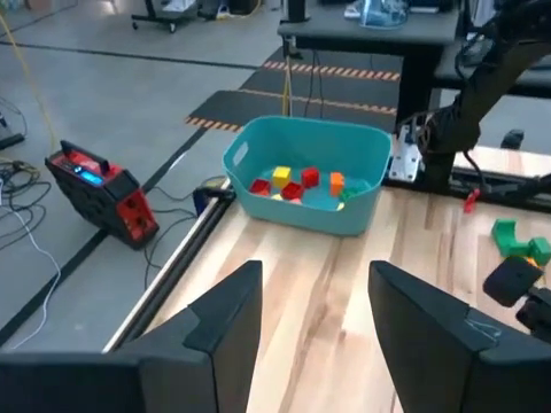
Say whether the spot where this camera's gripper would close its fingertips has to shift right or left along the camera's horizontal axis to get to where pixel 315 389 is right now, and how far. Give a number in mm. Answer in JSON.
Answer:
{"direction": "right", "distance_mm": 38}

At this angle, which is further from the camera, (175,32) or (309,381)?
(175,32)

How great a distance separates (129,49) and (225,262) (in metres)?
3.94

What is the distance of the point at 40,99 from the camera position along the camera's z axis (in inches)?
125.92

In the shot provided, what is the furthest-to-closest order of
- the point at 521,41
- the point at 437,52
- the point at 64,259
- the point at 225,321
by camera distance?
the point at 64,259, the point at 437,52, the point at 521,41, the point at 225,321

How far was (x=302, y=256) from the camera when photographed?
628 mm

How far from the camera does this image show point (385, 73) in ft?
9.46

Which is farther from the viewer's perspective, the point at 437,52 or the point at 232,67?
the point at 232,67

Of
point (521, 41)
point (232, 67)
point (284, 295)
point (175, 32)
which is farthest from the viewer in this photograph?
point (175, 32)

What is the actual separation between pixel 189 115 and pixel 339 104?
1.09m

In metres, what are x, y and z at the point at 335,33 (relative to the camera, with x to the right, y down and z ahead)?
(0.160, -0.458, 0.983)

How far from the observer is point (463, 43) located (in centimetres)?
99.3

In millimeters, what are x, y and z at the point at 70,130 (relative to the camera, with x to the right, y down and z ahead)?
(-1521, -566, 2781)

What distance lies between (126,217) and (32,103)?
87.38 inches

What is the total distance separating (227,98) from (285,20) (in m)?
1.90

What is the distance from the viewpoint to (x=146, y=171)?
230.4 cm

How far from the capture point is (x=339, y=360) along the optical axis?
0.49 metres

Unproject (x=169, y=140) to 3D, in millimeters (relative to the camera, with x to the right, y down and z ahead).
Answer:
(-719, -447, 2538)

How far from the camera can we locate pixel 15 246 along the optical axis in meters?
1.93

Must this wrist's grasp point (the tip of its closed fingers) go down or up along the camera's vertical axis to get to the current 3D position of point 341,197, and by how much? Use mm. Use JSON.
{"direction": "up", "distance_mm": 36}

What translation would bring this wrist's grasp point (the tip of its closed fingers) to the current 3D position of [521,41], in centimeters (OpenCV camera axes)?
(25.4, -19.9, 28.6)

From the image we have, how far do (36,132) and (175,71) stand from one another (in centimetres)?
125.0

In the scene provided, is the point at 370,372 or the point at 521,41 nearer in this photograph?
the point at 521,41

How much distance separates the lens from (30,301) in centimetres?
167.0

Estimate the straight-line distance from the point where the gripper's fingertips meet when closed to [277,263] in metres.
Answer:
0.52

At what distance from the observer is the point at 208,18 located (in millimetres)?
4412

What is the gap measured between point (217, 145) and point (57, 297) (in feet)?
4.13
